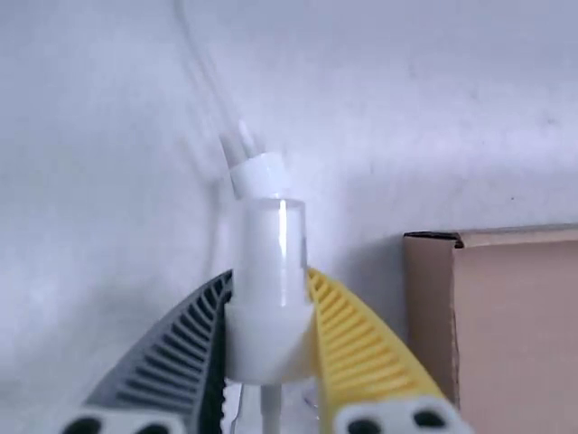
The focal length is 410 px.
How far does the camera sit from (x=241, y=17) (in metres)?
0.203

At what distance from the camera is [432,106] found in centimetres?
20.9

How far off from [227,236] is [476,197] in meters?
0.127

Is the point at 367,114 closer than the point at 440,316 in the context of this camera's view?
No

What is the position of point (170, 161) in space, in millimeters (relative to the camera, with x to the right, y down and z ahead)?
(-57, -27, 193)

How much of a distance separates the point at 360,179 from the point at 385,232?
1.14 inches

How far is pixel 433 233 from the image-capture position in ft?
0.626

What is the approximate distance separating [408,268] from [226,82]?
0.413 ft

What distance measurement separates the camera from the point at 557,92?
21.7 centimetres

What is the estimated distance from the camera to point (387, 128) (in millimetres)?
206

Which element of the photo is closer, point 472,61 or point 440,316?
point 440,316

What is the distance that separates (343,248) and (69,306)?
128mm

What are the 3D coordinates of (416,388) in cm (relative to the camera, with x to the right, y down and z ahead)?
(2.6, 3.4, 8.2)

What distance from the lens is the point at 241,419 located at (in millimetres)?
183

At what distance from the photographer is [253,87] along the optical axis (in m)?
0.200

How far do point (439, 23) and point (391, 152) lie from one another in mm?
74

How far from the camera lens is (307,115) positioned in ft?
0.662

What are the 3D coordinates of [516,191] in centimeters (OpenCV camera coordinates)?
(11.6, -1.4, 21.0)

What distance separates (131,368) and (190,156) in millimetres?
124

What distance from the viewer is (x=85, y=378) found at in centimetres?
18.0
